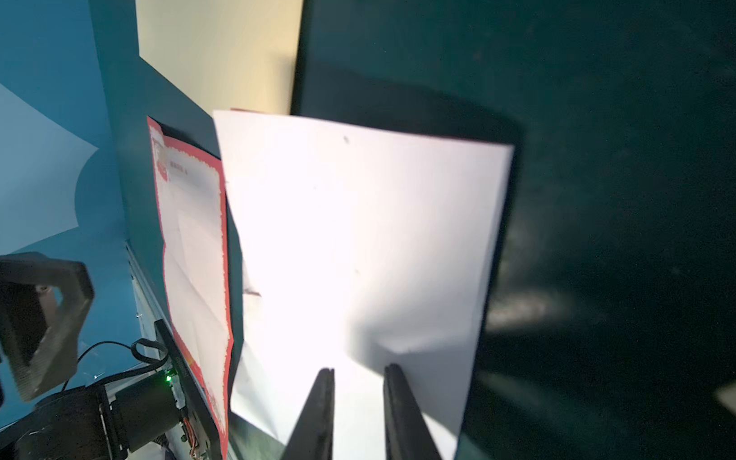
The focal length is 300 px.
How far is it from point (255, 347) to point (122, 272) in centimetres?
53.0

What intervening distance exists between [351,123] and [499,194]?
4.8 centimetres

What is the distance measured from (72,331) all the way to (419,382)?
133 mm

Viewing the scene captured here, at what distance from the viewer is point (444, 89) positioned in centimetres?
7.4

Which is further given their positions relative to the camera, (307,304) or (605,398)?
(307,304)

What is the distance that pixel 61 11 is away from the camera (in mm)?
350

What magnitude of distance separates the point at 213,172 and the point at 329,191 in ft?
0.36

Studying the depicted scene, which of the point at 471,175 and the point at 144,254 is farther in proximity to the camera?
the point at 144,254

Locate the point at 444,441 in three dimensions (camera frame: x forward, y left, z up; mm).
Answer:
(99, -23, -61)

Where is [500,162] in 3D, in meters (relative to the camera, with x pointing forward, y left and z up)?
(0.069, -0.029, 0.014)

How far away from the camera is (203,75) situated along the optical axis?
155mm

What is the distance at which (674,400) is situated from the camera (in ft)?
0.20

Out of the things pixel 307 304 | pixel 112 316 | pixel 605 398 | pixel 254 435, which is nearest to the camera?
pixel 605 398

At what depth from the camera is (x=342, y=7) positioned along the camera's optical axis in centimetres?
8.7

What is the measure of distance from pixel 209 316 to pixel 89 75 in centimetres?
40.2

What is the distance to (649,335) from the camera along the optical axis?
0.06 meters

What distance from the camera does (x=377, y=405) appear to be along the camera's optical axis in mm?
115

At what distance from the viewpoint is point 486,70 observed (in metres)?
0.07

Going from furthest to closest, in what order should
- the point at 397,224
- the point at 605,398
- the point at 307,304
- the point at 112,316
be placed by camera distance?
the point at 112,316
the point at 307,304
the point at 397,224
the point at 605,398

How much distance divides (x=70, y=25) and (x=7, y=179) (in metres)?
0.22

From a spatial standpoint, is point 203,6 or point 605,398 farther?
point 203,6

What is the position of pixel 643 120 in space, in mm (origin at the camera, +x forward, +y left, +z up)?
(53, -46, 17)

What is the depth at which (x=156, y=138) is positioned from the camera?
0.25 metres
